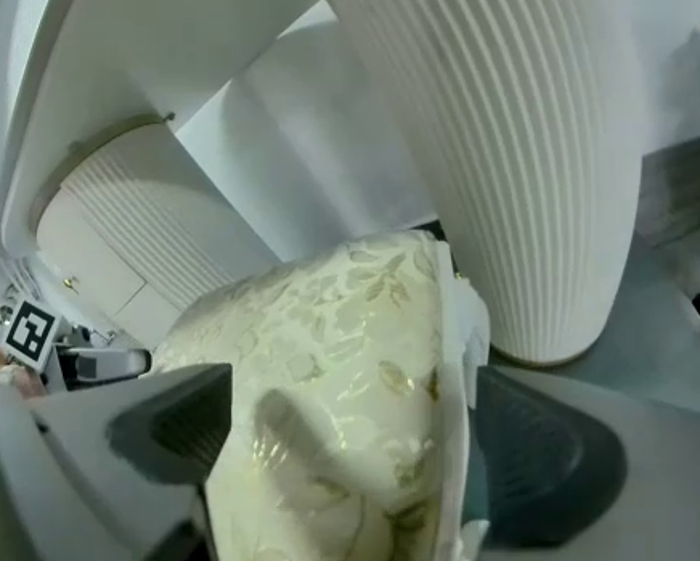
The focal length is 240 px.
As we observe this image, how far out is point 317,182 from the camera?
0.69 meters

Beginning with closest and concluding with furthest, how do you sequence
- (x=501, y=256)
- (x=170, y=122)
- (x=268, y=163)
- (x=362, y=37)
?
(x=362, y=37) → (x=501, y=256) → (x=170, y=122) → (x=268, y=163)

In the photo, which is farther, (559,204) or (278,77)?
(278,77)

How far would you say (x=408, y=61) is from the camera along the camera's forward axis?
0.468 feet

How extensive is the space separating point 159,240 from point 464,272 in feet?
1.66

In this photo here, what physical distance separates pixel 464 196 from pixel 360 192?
20.02 inches

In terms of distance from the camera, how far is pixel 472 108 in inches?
5.67

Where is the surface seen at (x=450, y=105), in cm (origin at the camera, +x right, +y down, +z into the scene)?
(8.1, -13.6, 15.3)

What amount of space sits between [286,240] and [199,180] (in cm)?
45.6

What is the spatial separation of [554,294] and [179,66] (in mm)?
667

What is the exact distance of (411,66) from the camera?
0.14 meters

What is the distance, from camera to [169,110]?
1.273ft

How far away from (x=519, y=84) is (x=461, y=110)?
48 mm

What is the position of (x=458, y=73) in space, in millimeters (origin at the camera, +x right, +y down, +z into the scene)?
(80, -146, 127)

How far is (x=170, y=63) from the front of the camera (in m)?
0.23

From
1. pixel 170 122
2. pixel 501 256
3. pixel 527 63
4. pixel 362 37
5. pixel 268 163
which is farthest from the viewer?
pixel 268 163

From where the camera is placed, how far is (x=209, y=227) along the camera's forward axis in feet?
1.42

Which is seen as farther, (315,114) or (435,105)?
(315,114)

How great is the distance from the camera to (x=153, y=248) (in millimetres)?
350

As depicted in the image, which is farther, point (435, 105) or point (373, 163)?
point (373, 163)

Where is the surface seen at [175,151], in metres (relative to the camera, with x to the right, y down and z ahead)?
(-0.368, -0.259, 0.393)

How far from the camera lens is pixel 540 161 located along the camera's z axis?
0.488ft

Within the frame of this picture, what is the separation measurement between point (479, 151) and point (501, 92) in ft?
0.18
